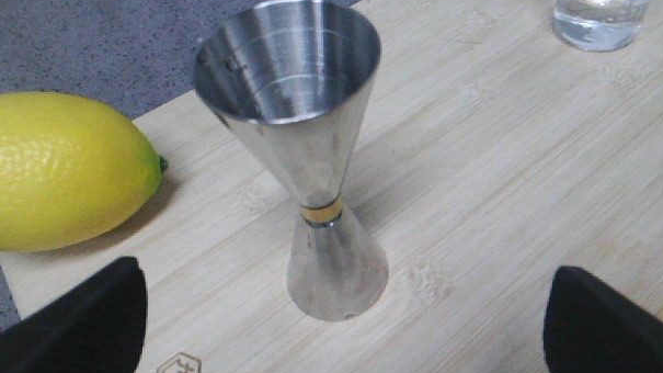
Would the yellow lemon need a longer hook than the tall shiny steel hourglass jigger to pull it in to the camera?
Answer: yes
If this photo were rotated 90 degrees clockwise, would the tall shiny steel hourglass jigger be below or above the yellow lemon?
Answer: below
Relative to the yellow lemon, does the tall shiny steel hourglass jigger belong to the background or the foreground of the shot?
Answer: the foreground
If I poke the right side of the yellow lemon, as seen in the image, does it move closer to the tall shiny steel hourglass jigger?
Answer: no
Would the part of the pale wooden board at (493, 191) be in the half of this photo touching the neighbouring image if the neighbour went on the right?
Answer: yes
